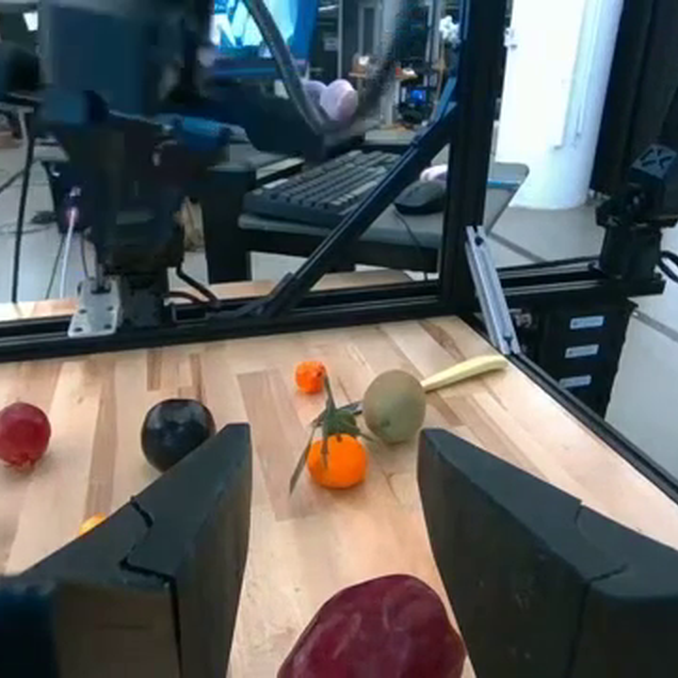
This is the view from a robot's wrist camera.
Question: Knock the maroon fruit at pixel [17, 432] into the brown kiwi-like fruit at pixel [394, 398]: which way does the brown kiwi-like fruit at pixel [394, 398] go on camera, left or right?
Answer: right

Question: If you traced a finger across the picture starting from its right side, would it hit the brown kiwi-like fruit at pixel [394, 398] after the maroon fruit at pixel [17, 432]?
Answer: no

